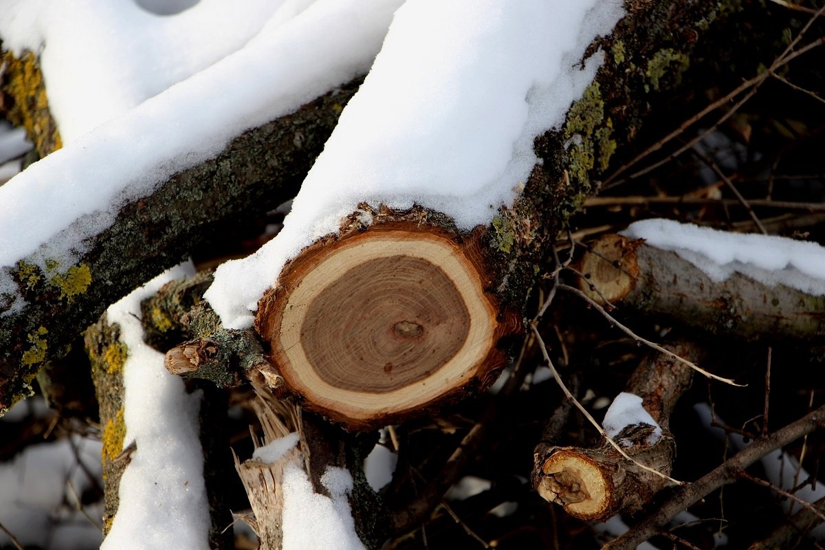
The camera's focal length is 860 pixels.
Q1. Find the depth of the lichen-covered log at (x=383, y=322). Give it in mm. Roughly is fine.
A1. 663 millimetres.

Q2. Let me know the depth of the snow-covered log at (x=632, y=434). Give it in mm. Roughly is fine.
A2. 725 millimetres.

Q3. how far apart the lichen-covered log at (x=383, y=322) and the snow-covered log at (x=632, y=434)
Give it in mm. Roughly is fine.
A3. 238 millimetres.

Q4. Please tell me the depth of the thin twig at (x=641, y=339) as seen from the camera. Give it in mm. Roughly is fine.
A4. 718 millimetres.

Q5. Which sits further from the lens, the point at (x=458, y=194) or the point at (x=735, y=290)?
A5. The point at (x=735, y=290).

Q6. is the point at (x=372, y=241) further away than 400 millimetres from cam
A6. Yes.

Q7. Straight-line distance, the thin twig at (x=641, y=339) to the point at (x=228, y=132), in mm? Roughly is fine.
A7. 401 millimetres.

